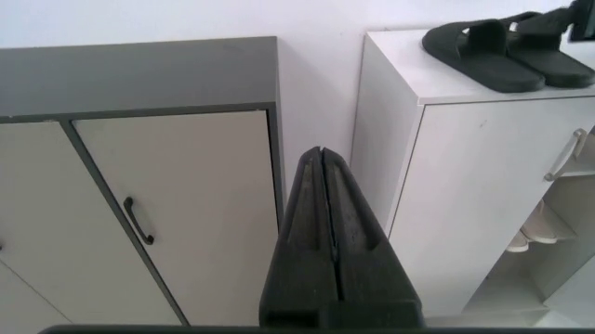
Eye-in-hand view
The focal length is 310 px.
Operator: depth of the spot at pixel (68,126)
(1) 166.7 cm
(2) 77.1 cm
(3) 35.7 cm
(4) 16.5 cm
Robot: 3
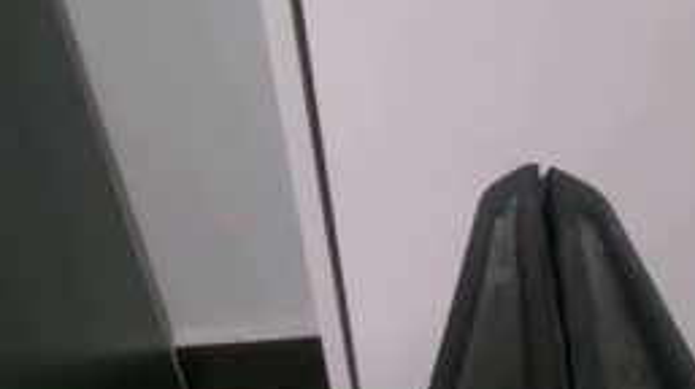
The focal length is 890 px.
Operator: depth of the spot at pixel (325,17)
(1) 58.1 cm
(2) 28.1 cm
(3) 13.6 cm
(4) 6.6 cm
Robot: 2
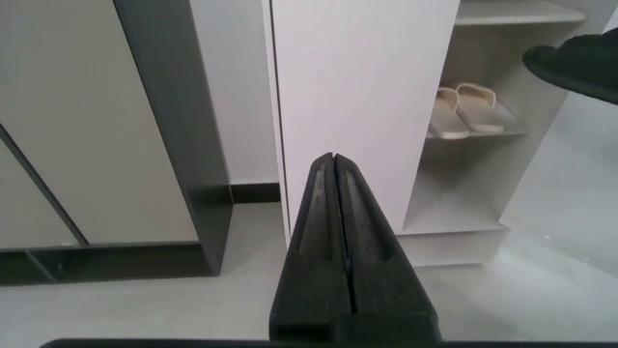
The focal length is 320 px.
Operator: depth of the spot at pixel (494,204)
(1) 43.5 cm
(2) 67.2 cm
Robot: 2
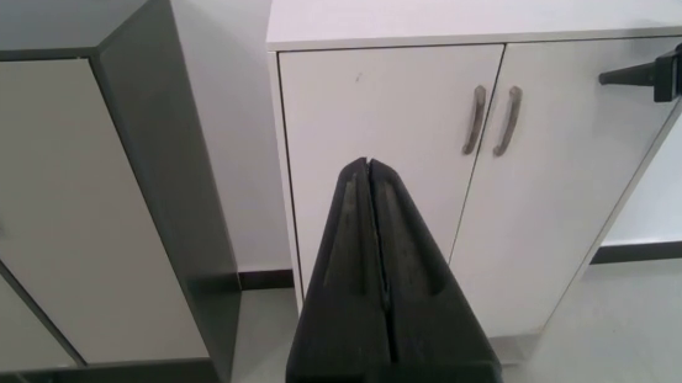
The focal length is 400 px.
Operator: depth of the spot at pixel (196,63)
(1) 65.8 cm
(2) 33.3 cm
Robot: 1
